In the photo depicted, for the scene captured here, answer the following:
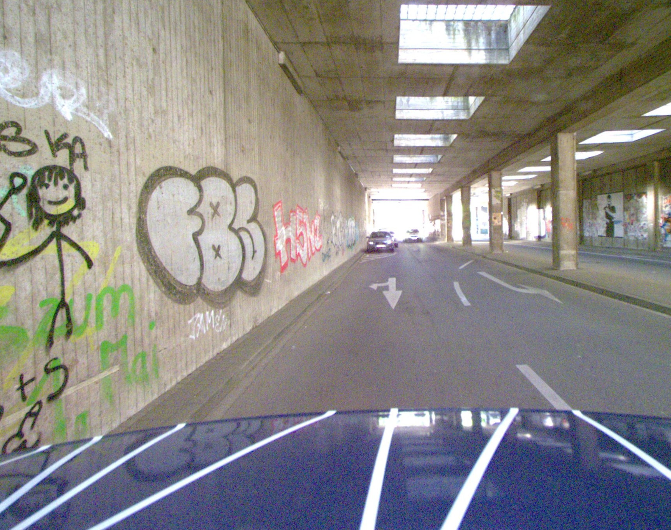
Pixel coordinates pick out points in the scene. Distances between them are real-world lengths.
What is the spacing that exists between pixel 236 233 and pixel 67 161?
2.58 m

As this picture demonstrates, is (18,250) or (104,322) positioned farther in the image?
(104,322)

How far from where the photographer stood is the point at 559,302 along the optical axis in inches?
268

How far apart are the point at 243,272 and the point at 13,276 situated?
306cm

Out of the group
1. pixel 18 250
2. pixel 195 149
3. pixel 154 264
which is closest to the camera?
pixel 18 250

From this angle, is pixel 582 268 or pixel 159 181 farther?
pixel 582 268

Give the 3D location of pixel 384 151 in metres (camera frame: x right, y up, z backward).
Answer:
(2.14, 4.85, -14.60)

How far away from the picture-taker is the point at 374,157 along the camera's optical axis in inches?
637

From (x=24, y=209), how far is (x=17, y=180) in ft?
0.54

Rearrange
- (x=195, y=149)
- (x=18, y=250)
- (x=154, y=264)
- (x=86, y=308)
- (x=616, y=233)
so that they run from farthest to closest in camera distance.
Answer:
(x=616, y=233) → (x=195, y=149) → (x=154, y=264) → (x=86, y=308) → (x=18, y=250)

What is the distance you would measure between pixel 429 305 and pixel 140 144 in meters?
5.86

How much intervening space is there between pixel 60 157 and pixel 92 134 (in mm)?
327

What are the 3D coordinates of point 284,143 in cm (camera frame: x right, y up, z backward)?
(-97, 244, -717)

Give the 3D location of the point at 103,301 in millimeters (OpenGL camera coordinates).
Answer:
(-1659, -251, -2980)

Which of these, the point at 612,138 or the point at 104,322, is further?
the point at 612,138

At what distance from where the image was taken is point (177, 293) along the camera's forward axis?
389cm

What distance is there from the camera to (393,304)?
305 inches

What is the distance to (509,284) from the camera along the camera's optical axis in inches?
360

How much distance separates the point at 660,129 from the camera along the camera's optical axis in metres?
10.3

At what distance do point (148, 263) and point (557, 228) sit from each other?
10.3 metres

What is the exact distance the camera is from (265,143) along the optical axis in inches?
243

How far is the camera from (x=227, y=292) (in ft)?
16.1

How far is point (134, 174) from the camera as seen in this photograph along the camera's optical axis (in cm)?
323
